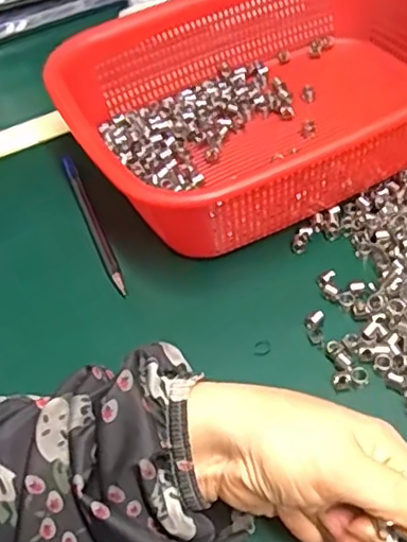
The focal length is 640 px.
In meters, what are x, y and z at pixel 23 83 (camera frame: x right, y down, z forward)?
(-0.176, -0.186, 0.702)

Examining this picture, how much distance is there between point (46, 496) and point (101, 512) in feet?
0.089

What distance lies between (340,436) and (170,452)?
71mm

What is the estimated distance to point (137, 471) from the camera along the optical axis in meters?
0.249

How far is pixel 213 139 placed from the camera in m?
0.484

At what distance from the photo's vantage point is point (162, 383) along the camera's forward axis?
274mm

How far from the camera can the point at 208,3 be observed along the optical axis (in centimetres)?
51.4

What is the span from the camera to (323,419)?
25.4 cm

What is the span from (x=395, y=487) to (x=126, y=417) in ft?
0.358

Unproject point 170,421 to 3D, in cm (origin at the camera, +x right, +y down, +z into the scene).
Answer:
(-1.3, 6.3, 26.5)

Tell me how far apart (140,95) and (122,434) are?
0.335 meters

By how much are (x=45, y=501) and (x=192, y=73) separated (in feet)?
1.231

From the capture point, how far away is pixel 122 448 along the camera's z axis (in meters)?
0.256

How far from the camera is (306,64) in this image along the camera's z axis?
1.834ft

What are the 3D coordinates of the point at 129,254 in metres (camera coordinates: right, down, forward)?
(-0.046, -0.009, 0.436)

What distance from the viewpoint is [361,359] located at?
35.5 cm

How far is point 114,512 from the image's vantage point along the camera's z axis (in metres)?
0.256
